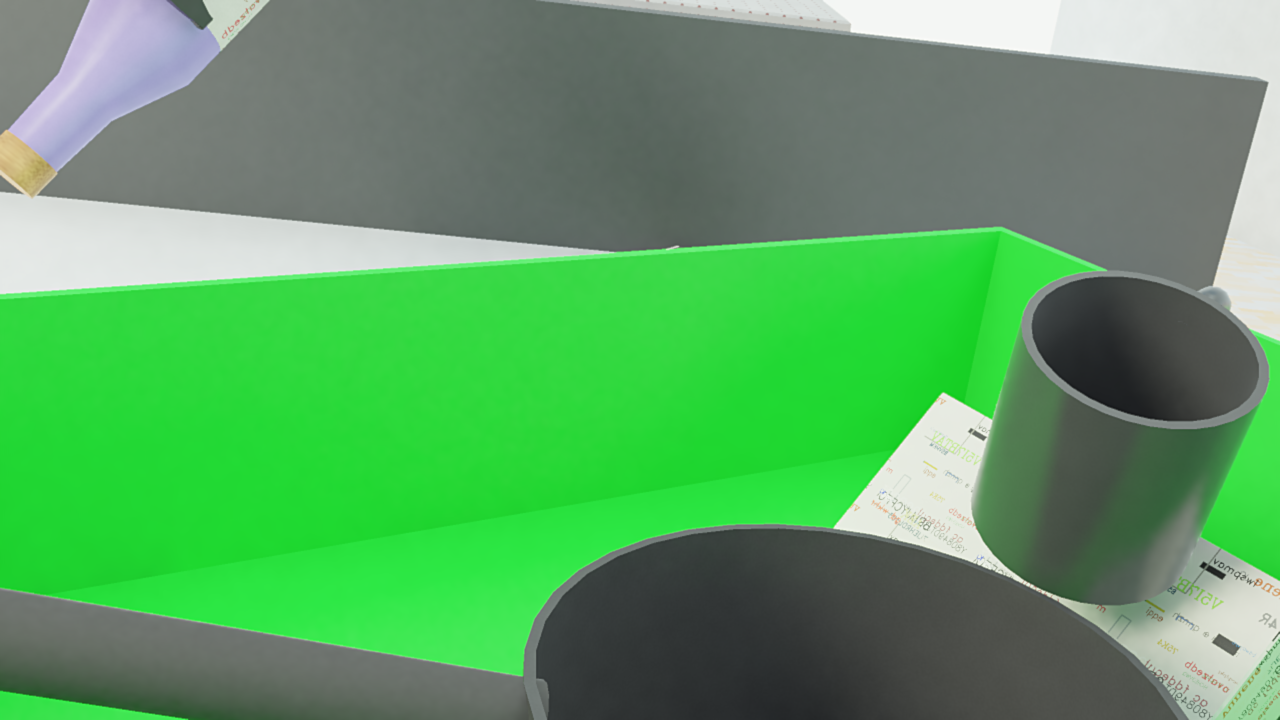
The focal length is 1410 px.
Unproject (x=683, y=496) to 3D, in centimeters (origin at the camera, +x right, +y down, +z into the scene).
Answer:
(2.0, 6.4, 65.7)

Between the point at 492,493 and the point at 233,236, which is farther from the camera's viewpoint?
the point at 233,236

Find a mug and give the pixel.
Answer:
(1098,465)

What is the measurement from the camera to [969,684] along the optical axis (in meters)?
0.430

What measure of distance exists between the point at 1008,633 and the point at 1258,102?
0.716 m

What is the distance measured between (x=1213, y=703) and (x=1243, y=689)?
10 millimetres

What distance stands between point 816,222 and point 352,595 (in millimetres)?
562

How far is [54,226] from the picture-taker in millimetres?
929

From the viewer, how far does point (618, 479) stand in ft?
2.116

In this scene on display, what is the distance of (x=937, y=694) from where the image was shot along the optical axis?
0.438 meters

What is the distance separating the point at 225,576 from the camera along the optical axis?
0.547 metres

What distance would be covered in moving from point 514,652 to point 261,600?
10.0 cm

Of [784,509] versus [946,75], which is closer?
[784,509]

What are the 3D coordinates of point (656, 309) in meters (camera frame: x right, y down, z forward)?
(0.007, -0.022, 0.620)

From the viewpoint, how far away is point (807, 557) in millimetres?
435

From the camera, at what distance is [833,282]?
67.0cm

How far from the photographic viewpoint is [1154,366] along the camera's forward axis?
0.466 metres

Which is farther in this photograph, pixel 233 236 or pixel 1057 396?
pixel 233 236
